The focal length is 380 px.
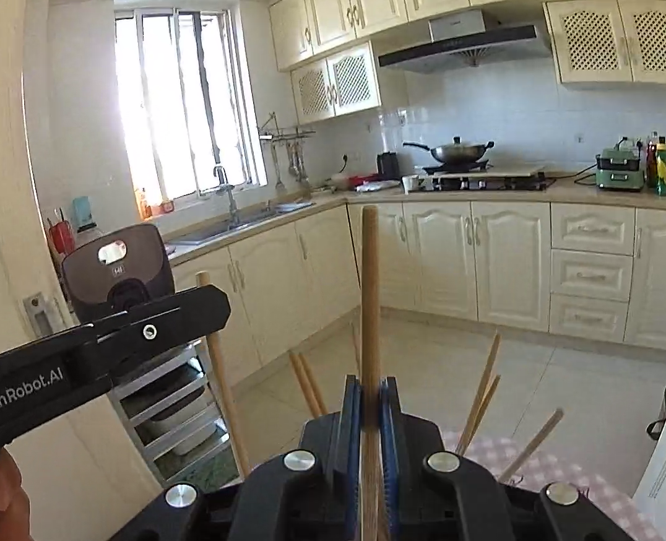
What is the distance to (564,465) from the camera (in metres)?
0.333

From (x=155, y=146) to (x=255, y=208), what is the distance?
0.766 m

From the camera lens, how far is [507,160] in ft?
6.550

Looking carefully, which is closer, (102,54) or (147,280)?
(147,280)

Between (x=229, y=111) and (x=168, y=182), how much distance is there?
0.667 m

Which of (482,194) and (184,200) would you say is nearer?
(482,194)

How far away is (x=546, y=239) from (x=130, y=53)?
2.506m

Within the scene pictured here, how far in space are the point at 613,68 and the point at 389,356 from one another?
6.063ft

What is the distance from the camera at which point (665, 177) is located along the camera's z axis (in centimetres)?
115.6

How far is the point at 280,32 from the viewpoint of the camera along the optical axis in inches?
92.10

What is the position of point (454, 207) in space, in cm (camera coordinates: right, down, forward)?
(59.7, -31.7, 181.3)

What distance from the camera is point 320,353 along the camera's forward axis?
6.883 ft

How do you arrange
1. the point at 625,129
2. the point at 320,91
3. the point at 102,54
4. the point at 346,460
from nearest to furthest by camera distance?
the point at 346,460, the point at 625,129, the point at 102,54, the point at 320,91

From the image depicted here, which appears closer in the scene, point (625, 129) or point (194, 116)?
point (625, 129)

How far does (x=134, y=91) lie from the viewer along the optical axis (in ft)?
6.131

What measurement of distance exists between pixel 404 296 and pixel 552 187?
1.056 meters

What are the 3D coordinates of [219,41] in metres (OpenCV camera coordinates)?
(-0.827, -1.610, 2.258)

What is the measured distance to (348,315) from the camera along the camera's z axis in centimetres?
236.4

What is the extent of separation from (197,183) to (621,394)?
250.5cm

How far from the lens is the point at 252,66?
2.334 metres

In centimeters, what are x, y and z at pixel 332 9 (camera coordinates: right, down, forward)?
(-4.0, -163.8, 199.6)

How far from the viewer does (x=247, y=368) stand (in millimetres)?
1818

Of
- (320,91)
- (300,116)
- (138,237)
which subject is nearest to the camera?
(138,237)
